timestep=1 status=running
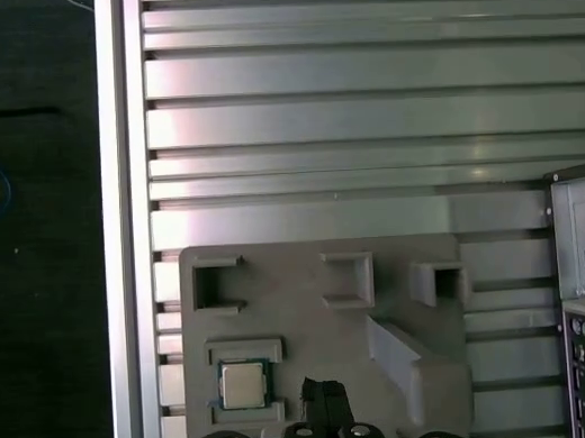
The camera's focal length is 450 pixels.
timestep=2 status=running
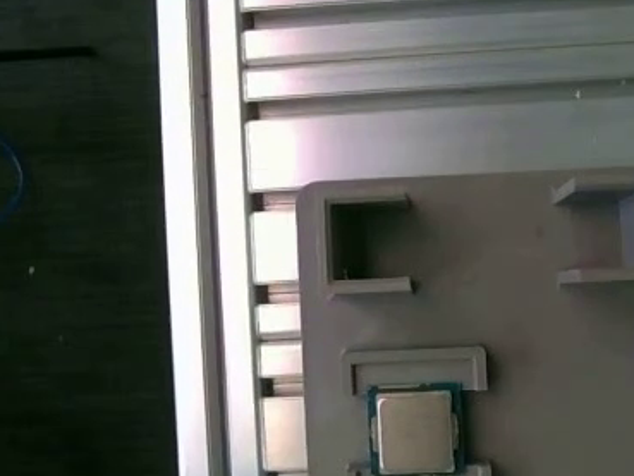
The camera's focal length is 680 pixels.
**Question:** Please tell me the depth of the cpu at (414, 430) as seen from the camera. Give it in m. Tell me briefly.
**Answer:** About 0.263 m.

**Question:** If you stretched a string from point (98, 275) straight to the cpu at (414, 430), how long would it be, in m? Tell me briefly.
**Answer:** Looks like 1.028 m.

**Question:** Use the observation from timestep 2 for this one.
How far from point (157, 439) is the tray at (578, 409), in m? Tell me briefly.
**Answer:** It's about 1.009 m.

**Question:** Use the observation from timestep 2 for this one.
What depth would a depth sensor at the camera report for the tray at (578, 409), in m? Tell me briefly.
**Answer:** Maybe 0.267 m.

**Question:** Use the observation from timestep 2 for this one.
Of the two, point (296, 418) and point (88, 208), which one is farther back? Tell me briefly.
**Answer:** That's point (88, 208).

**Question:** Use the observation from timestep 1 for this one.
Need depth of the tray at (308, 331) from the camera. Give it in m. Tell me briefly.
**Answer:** It's roughly 0.340 m from the lens.

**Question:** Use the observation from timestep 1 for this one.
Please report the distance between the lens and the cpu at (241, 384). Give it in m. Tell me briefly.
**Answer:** Roughly 0.323 m from the viewpoint.

